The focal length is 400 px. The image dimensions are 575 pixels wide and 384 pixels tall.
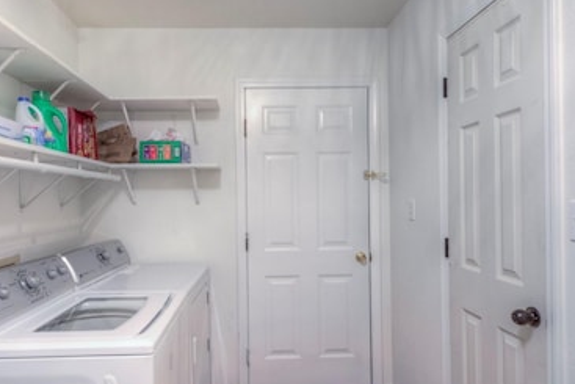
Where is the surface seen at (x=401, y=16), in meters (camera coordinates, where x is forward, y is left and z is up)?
(2.41, -0.68, 1.05)

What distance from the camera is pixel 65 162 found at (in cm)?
196

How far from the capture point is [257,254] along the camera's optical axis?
260cm

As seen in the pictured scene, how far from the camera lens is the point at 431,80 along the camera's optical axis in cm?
203

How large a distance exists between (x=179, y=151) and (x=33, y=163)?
3.28ft

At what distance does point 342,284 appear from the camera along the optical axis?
2650mm

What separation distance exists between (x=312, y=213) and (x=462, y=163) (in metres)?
1.10

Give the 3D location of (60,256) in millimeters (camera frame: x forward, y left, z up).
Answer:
(1798, 1073, -302)

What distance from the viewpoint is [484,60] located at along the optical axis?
158cm

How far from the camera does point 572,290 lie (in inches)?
46.1

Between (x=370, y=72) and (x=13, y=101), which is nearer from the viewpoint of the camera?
(x=13, y=101)

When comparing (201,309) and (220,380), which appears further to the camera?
(220,380)

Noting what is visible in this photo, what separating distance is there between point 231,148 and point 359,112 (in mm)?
887

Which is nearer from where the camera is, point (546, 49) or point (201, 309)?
point (546, 49)

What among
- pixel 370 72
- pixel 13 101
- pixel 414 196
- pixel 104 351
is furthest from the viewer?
pixel 370 72

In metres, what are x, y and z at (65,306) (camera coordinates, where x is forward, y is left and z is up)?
(1.56, 0.91, -0.46)

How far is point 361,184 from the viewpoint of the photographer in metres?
2.66

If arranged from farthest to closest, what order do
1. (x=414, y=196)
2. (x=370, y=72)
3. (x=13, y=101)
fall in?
1. (x=370, y=72)
2. (x=414, y=196)
3. (x=13, y=101)

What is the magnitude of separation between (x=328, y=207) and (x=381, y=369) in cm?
111

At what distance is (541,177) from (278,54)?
180 cm

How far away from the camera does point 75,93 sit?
6.75 feet

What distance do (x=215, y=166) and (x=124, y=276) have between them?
31.3 inches

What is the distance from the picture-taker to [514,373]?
142 centimetres
